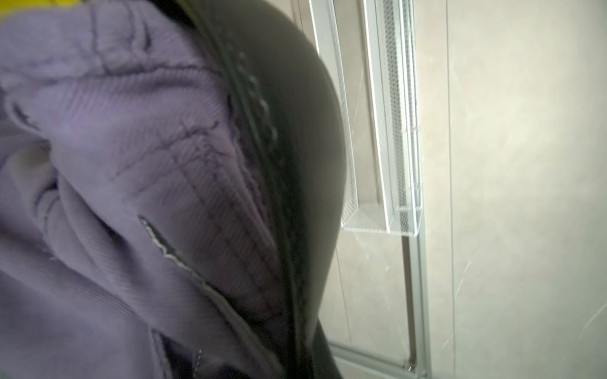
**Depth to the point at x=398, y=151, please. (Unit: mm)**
395 mm

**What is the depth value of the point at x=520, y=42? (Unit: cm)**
30.4 cm

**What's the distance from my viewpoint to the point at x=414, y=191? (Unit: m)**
0.395 m

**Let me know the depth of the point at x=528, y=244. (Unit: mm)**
357 mm

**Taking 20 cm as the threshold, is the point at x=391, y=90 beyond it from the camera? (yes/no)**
yes

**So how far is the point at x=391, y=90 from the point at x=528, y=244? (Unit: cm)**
33.4 cm

